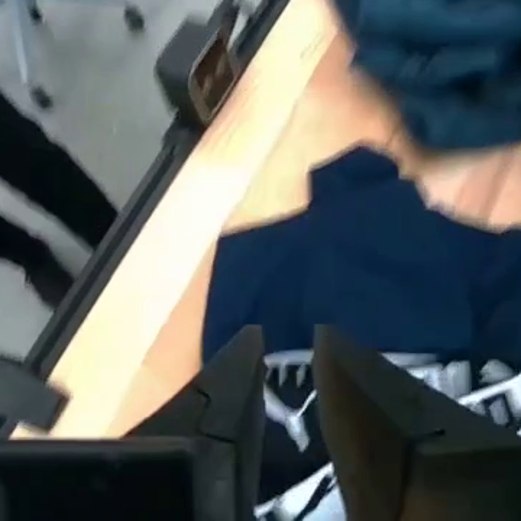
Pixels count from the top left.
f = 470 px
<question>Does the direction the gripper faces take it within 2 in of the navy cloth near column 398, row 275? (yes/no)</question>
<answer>no</answer>
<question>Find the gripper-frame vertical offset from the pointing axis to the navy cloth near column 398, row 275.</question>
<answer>1.3 in down</answer>
